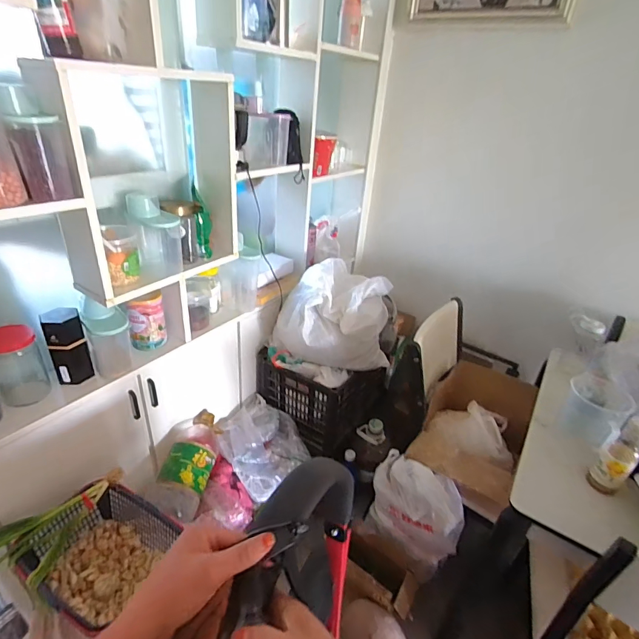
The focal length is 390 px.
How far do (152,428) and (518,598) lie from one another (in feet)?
3.64

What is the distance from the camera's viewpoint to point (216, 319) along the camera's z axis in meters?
1.34

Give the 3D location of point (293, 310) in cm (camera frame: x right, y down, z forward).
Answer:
(-8.7, -3.0, 132.8)

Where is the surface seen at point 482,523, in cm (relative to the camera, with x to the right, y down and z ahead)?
(45.2, 56.6, 109.4)

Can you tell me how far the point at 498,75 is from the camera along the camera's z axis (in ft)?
4.51

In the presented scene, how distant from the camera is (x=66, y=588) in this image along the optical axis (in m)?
0.89

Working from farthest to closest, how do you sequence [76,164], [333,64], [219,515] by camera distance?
[333,64]
[219,515]
[76,164]

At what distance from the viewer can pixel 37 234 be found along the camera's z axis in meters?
0.92

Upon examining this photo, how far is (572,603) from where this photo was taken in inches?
31.20

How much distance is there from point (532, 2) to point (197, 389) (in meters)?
1.57

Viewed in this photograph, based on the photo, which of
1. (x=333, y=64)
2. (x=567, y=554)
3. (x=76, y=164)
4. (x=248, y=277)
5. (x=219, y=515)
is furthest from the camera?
(x=333, y=64)

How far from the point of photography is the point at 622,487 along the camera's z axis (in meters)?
0.83

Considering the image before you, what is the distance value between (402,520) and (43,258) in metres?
1.19

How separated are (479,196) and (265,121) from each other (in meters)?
0.82

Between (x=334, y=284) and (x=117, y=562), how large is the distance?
3.307 ft

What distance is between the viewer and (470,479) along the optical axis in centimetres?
104.6

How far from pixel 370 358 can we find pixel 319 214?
716 millimetres

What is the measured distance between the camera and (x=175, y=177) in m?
1.14

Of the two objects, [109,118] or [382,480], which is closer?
[109,118]

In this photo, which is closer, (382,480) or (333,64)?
(382,480)

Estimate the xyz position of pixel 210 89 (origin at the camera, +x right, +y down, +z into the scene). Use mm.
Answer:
(-282, -595, 1021)

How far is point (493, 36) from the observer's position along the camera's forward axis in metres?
1.31
